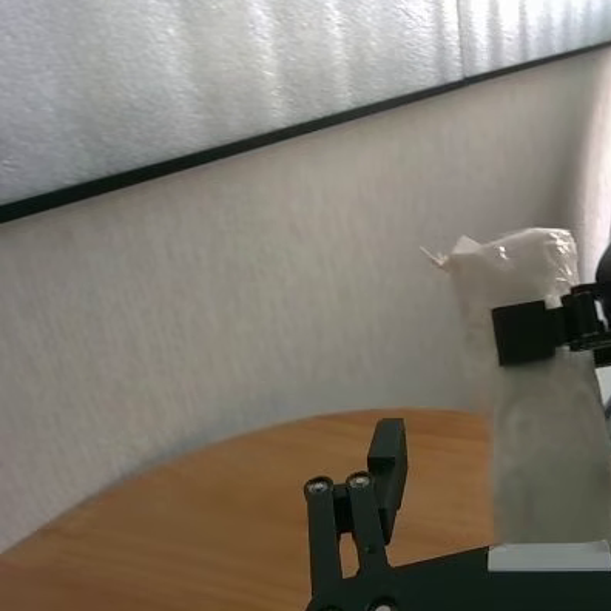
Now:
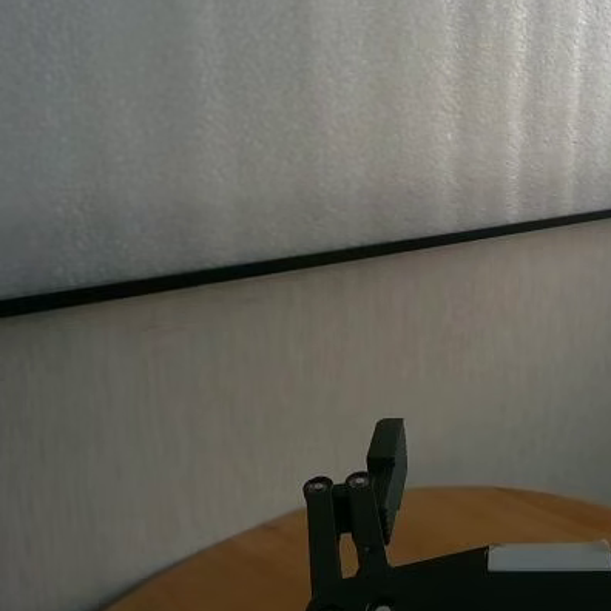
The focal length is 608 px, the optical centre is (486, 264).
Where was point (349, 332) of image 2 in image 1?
[98, 288]
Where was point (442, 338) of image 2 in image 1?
[225, 271]
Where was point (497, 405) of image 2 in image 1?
[310, 327]
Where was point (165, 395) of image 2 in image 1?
out of view
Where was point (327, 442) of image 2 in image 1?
[105, 416]
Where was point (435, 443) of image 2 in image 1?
[246, 384]
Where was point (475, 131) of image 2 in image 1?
[207, 22]
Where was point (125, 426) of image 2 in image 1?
out of view
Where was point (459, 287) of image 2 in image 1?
[232, 211]
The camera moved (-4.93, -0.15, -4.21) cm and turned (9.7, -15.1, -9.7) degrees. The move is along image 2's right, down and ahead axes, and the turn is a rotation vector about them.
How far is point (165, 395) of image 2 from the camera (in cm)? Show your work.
Same point in image 1: out of view, so can't triangulate
Depth by eye ≈ 46.9 cm
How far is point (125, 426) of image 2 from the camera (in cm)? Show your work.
Same point in image 1: out of view, so can't triangulate
Depth by eye ≈ 45.4 cm
